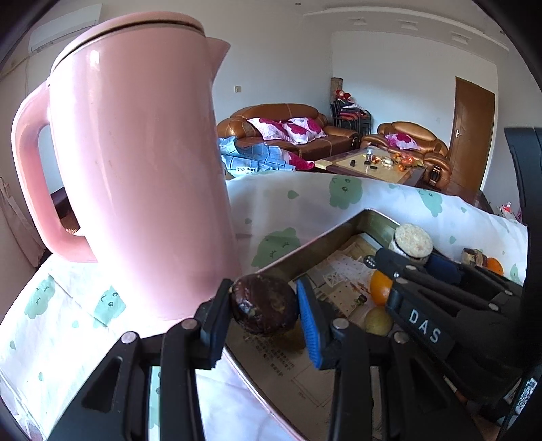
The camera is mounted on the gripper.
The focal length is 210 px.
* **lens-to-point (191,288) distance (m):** 0.15
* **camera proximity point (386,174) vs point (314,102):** point (386,174)
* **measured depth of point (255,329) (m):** 0.10
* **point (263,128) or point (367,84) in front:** point (263,128)
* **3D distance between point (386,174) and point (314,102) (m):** 2.67
